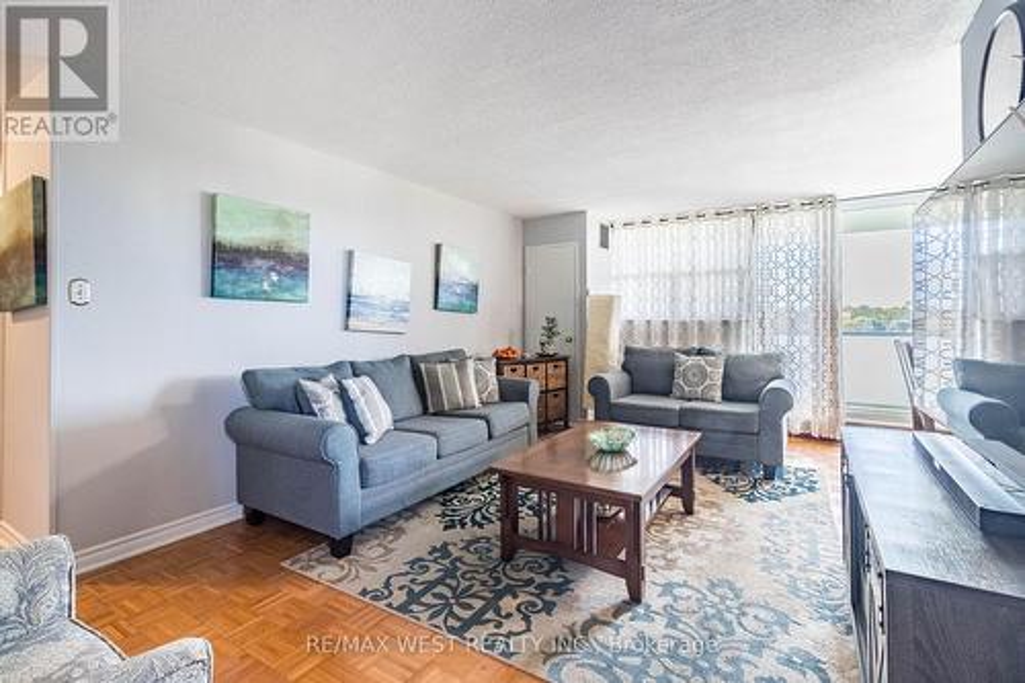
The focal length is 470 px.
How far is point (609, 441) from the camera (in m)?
2.443
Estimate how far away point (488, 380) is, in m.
3.760
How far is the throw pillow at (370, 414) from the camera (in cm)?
270.1
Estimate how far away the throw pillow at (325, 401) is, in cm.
255.0
